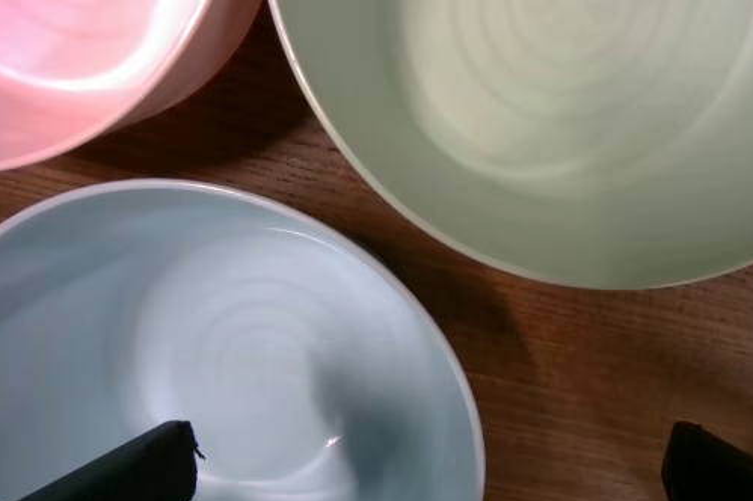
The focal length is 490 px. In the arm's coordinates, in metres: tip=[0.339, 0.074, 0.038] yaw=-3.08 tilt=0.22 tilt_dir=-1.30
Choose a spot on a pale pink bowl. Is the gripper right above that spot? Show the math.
Pale pink bowl: pixel (67, 67)
Going straight down, the gripper lands at: (432, 396)
Error right in the image ≈ -0.096 m
Error up in the image ≈ 0.077 m
Image right, in the arm's axes = (cos(yaw), sin(yaw)) = (cos(-3.08), sin(-3.08)) = (-0.998, -0.062)
Image up, in the arm's axes = (-sin(yaw), cos(yaw)) = (0.062, -0.998)
Move = error right · image right + error up · image up = -0.096 · (-0.998, -0.062) + 0.077 · (0.062, -0.998) = (0.101, -0.071) m
New position = tip + move = (0.339, 0.074) + (0.101, -0.071) = (0.440, 0.003) m
Distance to move = √(0.101² + (-0.071)²) = 0.123 m
Lined up (within 0.02 m)? 0.123 ≥ 0.02, so no
